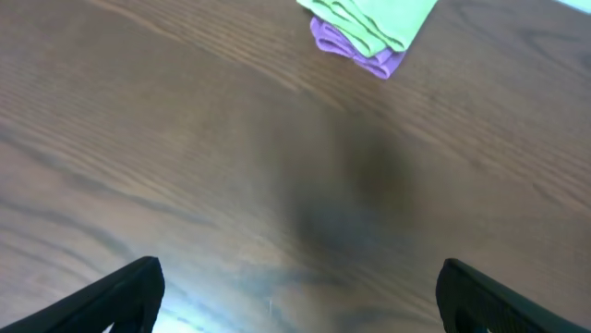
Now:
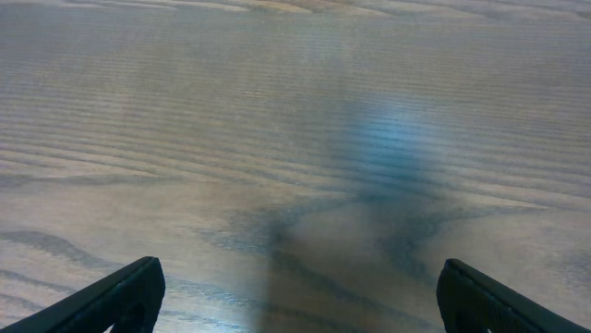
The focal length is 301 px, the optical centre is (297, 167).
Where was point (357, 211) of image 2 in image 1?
[327, 289]
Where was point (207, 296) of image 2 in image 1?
[213, 317]
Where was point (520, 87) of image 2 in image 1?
[470, 231]
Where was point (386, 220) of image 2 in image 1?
[344, 302]
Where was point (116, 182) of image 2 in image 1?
[167, 211]
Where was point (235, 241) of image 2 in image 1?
[241, 284]
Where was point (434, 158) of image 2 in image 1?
[391, 267]
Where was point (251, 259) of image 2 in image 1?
[248, 301]
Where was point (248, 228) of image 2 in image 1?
[252, 278]
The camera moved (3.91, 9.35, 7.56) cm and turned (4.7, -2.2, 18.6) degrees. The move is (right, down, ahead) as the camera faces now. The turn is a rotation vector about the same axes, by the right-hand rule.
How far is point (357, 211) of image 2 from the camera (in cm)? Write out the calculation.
Same point in image 1: (327, 289)
Lens distortion: small
With the camera's turn undone = (327, 289) rotated by (-4.7, 2.2, -18.6) degrees = (383, 301)
Disparity in y = 301 − 211 = 90 px
Pixels from centre = 301 − 167 = 134 px
Depth = (focal length × move down − pixels from centre × move ahead) ÷ disparity = (301 × 9.35 − 134 × 7.56) ÷ 90 = (2814.35 − 1013.04) ÷ 90 = 1801.31 ÷ 90 = 20.0 cm
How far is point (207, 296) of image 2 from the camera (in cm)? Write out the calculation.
Same point in image 1: (213, 317)
Lens distortion: small
With the camera's turn undone = (213, 317) rotated by (-4.7, 2.2, -18.6) degrees = (280, 366)
Disparity in x = 280 − 207 = 73 px
Pixels from centre = 280 − 297 = -17 px
Depth = (focal length × move right − pixels from centre × move ahead) ÷ disparity = (301 × 3.91 − (-17) × 7.56) ÷ 73 = (1176.91 − (-128.52)) ÷ 73 = 1305.43 ÷ 73 = 17.9 cm
